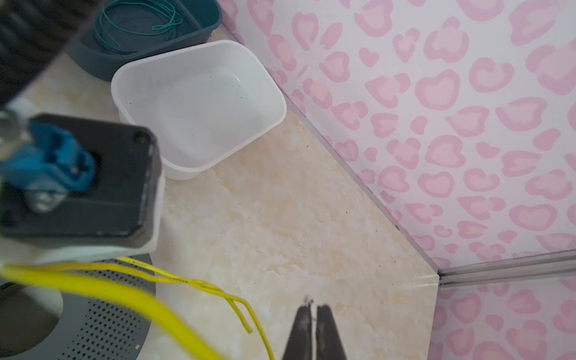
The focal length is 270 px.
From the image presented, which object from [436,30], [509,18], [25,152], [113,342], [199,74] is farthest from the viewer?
[199,74]

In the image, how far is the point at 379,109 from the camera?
0.522 m

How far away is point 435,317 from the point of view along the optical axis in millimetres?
659

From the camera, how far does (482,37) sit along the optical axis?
0.372 m

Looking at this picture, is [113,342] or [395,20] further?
[395,20]

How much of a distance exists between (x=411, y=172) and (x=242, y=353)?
0.446m

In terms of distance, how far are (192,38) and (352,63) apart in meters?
0.281

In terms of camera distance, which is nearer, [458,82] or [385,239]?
[458,82]

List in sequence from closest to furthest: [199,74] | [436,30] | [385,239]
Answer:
[436,30] → [199,74] → [385,239]

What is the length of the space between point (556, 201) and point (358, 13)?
47.3 cm

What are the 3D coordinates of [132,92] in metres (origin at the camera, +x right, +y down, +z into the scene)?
(-0.224, -0.120, 0.411)

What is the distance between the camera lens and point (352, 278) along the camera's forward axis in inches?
20.37

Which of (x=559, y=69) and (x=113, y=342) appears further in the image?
(x=559, y=69)

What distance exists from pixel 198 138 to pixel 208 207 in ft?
0.357

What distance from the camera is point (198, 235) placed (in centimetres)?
40.4

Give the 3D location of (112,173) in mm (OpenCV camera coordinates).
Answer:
(-49, -2, 81)

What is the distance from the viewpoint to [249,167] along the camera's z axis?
48.5 cm

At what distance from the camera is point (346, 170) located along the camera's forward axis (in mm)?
633

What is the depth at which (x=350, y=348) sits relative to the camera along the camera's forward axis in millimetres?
466

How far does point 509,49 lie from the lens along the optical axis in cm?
36.4

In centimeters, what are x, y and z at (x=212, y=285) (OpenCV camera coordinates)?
(-10.0, 13.4, 38.5)

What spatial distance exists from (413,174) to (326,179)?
0.626 ft

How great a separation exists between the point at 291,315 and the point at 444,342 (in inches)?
16.35
